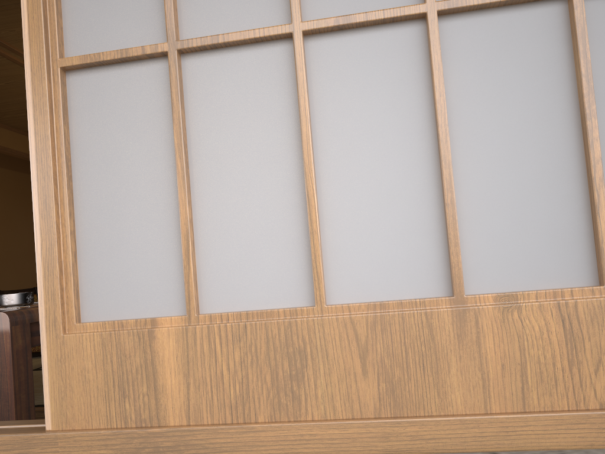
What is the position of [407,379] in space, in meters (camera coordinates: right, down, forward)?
(0.10, 0.13, 0.49)

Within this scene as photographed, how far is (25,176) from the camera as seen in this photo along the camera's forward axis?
25.6 ft

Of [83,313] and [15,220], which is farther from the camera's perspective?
[15,220]

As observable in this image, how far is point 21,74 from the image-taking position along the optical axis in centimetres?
481

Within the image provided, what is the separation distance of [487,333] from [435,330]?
0.15 feet

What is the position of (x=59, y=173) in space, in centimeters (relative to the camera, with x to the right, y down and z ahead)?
(-26, -7, 56)

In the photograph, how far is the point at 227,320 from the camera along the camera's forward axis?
0.53 metres

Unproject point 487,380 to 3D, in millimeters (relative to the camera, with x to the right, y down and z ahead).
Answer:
(169, 131, 480)

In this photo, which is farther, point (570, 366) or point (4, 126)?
point (4, 126)

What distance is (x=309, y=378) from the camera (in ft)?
1.66

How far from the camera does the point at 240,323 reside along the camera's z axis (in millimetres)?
517

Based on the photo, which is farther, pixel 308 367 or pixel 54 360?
pixel 54 360

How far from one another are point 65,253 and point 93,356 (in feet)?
0.37

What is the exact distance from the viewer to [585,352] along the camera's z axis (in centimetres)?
47

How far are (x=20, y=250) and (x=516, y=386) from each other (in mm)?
8258

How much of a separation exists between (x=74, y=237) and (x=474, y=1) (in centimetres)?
47

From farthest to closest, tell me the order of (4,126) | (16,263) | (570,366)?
1. (16,263)
2. (4,126)
3. (570,366)

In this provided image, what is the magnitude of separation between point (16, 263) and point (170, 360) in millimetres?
7963

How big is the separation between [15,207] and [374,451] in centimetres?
823

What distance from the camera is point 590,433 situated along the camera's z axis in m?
0.46

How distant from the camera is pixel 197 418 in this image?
52 cm

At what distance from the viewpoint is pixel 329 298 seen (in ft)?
12.5

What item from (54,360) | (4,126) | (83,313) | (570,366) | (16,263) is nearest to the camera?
(570,366)
